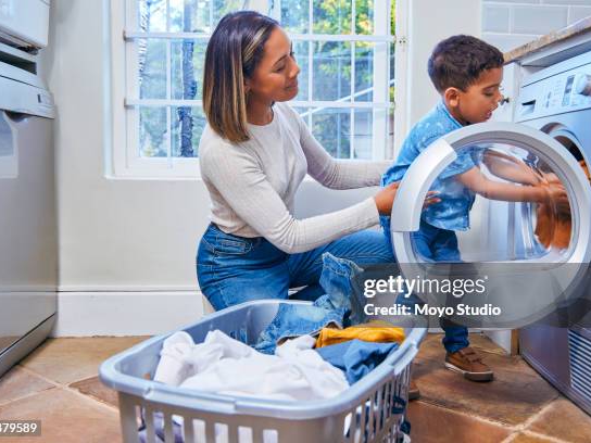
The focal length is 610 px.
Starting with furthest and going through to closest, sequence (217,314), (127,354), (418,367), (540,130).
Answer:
1. (418,367)
2. (540,130)
3. (217,314)
4. (127,354)

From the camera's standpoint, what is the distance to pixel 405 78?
2.33m

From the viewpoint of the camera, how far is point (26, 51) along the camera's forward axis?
82.1 inches

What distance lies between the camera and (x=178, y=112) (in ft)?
7.77

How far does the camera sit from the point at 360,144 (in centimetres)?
242

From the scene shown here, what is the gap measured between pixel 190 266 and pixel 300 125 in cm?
73

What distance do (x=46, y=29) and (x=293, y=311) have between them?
140cm

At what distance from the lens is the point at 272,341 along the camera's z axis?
4.32 ft

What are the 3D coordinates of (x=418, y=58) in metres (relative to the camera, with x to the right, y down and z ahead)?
(0.45, -0.60, 2.23)

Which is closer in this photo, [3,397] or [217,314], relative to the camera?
[217,314]

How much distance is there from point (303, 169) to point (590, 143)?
0.76 metres

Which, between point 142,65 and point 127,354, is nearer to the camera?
point 127,354

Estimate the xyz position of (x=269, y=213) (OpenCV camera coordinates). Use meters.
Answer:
(-0.06, -0.02, 1.50)

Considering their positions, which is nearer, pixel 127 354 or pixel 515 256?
pixel 127 354

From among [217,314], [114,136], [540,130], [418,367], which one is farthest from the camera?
[114,136]

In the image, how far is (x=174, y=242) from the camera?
224 cm

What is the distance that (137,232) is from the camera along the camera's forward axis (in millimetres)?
2236

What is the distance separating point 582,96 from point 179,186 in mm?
1364

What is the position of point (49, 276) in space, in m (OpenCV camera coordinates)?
(-0.87, 0.19, 2.14)

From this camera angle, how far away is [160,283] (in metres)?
2.26

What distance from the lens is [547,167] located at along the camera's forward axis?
1.46 m

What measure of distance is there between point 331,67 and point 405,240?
1.14 meters

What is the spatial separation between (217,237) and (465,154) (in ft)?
2.25
